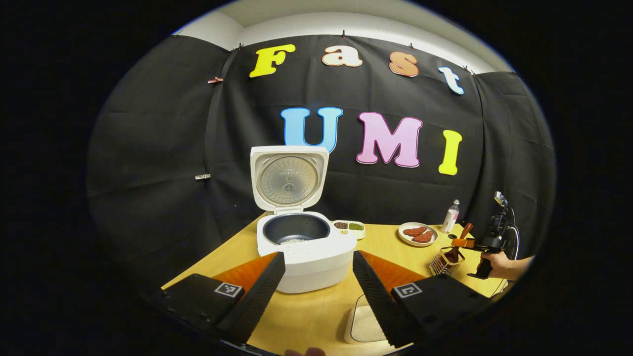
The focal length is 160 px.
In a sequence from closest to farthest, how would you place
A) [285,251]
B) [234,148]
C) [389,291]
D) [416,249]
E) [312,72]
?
[389,291]
[285,251]
[416,249]
[312,72]
[234,148]

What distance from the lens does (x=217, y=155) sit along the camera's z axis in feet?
2.658

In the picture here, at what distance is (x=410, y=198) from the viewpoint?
2.420ft

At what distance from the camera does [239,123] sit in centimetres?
77.8

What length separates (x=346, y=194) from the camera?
2.621ft

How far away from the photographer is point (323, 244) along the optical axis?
31.9cm

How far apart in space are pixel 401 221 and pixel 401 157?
0.399 meters

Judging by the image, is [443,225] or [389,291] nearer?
[389,291]

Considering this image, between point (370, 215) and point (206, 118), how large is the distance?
46.33 inches

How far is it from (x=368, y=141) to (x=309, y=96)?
40.4 centimetres

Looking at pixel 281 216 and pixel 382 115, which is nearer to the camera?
pixel 281 216

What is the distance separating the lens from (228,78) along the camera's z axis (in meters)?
0.716

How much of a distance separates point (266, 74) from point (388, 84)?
70.6 centimetres

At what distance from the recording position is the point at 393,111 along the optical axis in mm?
674

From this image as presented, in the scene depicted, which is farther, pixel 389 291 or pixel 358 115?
pixel 358 115

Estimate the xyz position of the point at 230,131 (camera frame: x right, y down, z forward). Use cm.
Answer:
(-51.0, -33.4, 79.4)

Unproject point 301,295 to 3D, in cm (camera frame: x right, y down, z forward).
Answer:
(-3.9, 33.4, 30.5)

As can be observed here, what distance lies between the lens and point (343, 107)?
71.1cm

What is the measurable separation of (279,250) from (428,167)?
31.95 inches

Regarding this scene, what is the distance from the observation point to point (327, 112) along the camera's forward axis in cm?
72.7

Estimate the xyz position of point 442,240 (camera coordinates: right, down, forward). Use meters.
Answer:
(0.592, 0.312, 0.519)

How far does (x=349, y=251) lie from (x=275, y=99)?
2.815 ft

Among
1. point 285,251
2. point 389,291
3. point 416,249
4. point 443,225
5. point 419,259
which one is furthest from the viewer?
point 443,225
